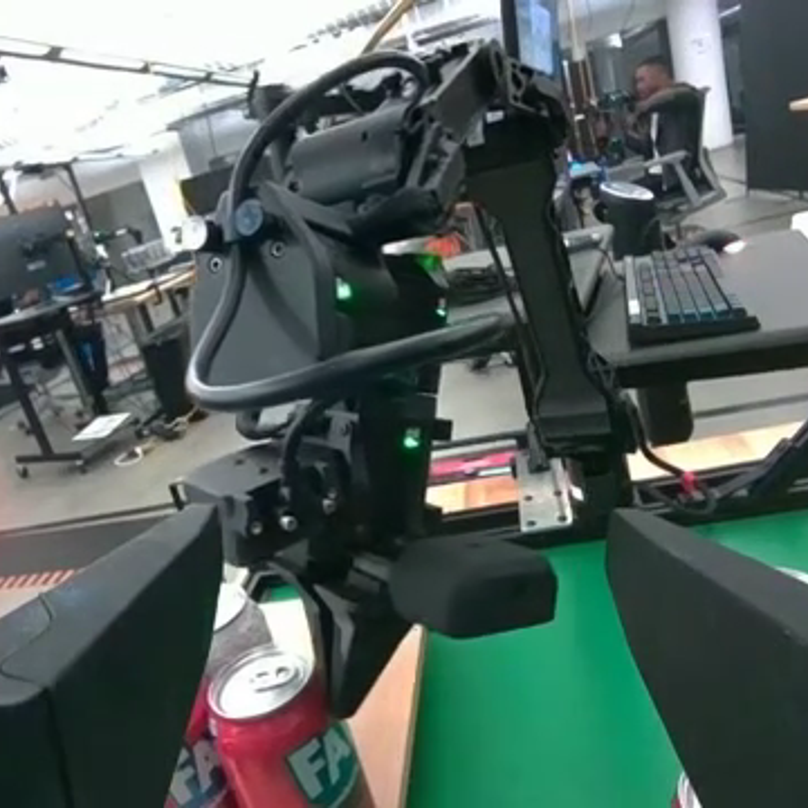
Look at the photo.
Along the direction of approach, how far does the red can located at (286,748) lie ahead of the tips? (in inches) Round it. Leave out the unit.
6
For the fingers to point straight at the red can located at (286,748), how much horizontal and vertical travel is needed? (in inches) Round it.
2 to the left and 8 down
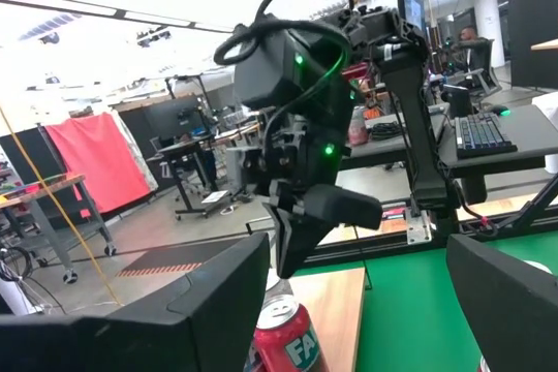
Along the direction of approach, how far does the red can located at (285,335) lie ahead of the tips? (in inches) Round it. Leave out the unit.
7
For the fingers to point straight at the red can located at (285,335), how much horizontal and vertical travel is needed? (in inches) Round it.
2 to the left and 8 down
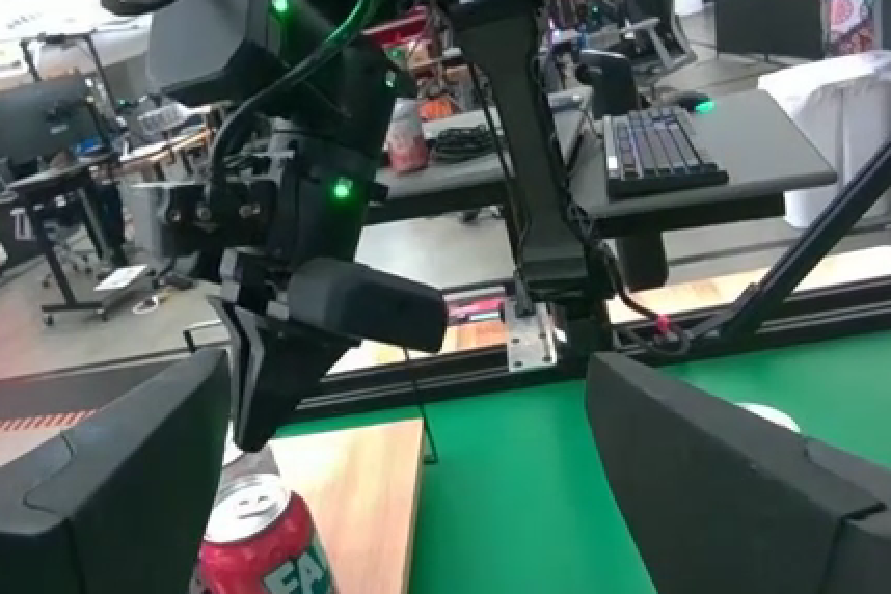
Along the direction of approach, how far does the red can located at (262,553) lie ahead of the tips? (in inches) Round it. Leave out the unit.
7
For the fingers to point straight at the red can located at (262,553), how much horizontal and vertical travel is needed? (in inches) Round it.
2 to the left and 8 down
